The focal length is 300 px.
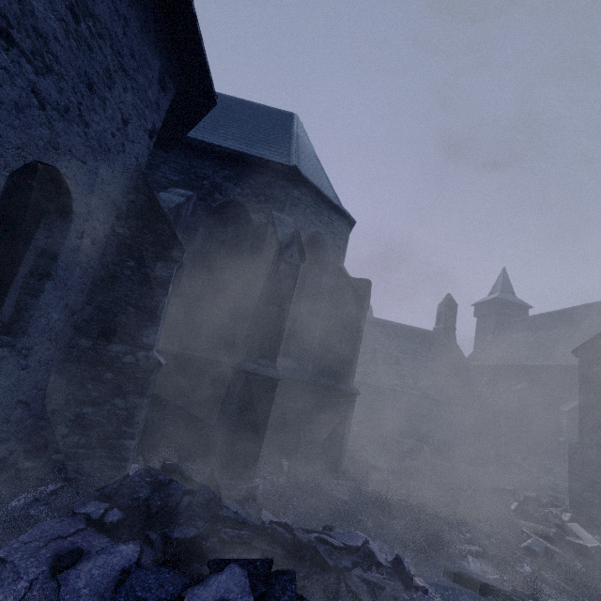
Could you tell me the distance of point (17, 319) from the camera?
3.64 m

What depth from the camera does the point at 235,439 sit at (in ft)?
17.4

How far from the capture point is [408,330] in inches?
1110

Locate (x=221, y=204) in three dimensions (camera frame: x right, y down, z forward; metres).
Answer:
(-2.07, -2.51, 7.83)

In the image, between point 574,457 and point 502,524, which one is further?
point 574,457

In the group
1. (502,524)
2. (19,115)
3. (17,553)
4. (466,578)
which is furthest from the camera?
(502,524)

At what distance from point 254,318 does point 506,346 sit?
31.5 m

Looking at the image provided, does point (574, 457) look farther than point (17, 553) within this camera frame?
Yes

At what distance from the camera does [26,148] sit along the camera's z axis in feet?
10.2

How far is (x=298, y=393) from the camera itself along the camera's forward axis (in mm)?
7809

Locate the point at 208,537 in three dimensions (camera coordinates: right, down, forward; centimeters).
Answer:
(-93, 240, 304)

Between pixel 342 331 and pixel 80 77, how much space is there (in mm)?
7221

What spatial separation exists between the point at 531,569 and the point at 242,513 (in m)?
4.90

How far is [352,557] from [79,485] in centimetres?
383

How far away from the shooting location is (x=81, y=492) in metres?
4.13

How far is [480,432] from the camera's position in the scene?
20.9 m

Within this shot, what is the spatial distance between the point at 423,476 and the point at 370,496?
3.84m

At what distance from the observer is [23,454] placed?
13.2 ft

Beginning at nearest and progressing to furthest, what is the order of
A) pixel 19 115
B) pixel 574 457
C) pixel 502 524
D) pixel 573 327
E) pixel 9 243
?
pixel 19 115 → pixel 9 243 → pixel 502 524 → pixel 574 457 → pixel 573 327

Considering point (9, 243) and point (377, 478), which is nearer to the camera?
point (9, 243)

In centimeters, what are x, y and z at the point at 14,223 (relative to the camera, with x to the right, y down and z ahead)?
(-321, -86, 338)

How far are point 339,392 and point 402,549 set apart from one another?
3.55 metres

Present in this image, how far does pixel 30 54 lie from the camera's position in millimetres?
2916
